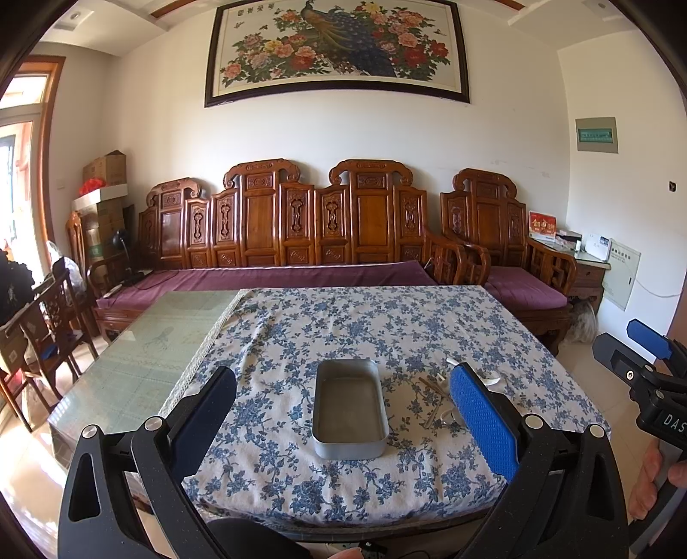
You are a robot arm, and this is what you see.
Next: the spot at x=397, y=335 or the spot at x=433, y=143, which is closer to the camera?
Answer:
the spot at x=397, y=335
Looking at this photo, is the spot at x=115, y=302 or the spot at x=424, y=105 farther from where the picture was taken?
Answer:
the spot at x=424, y=105
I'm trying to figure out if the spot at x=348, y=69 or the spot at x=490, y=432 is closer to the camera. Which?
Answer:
the spot at x=490, y=432
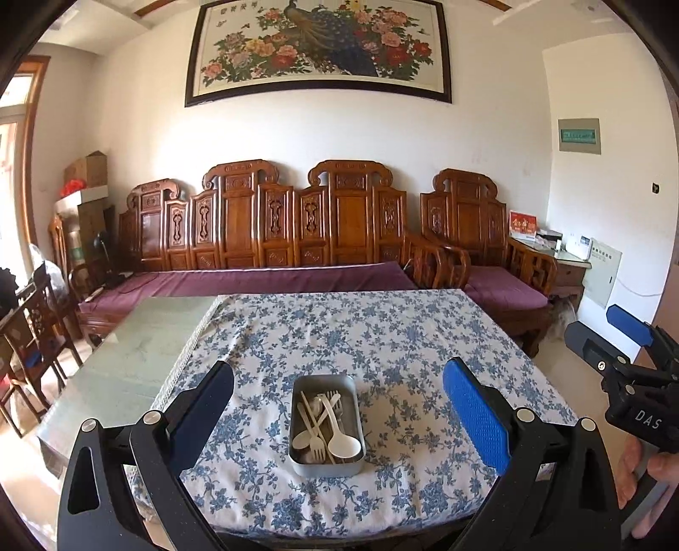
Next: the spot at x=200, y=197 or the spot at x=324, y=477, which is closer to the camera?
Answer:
the spot at x=324, y=477
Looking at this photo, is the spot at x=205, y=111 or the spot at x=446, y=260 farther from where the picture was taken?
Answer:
the spot at x=205, y=111
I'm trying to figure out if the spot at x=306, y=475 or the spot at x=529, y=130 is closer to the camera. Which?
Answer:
the spot at x=306, y=475
